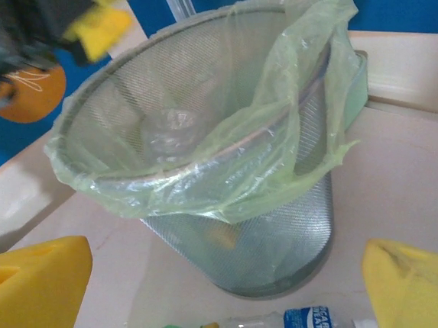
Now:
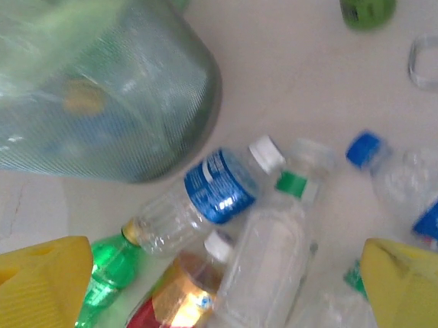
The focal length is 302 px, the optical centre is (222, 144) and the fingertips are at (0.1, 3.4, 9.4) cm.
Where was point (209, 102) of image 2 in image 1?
[321, 257]
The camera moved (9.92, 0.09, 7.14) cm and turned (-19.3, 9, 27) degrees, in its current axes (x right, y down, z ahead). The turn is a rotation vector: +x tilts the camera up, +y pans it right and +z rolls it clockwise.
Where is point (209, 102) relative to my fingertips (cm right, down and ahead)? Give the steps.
Match in image 1: (321, 257)
Lens distortion: small
With the camera's turn undone = (321, 257) rotated by (19.3, -9, -27) degrees = (283, 110)
Disparity in x = 283 − 209 = 74 px
Pixels from centre = 283 − 222 = 61 px
Depth = (focal length × move right − pixels from centre × move ahead) / disparity = (302 × 9.92 − 61 × 7.14) / 74 = (2995.84 − 435.54) / 74 = 2560.3 / 74 = 34.6 cm
Right of the camera = (x − centre x) × depth / focal length = (209 − 222) × 34.6 / 302 = -1.5 cm
Down from the camera = (y − centre y) × depth / focal length = (102 − 144) × 34.6 / 302 = -4.8 cm
From the fingertips = (right, down, depth) − fingertips = (-1.5, -4.8, 34.6) − (0.1, 3.4, 9.4) = (-1.6, -8.2, 25.2) cm
If I closed now, would that point be between the fingertips? no
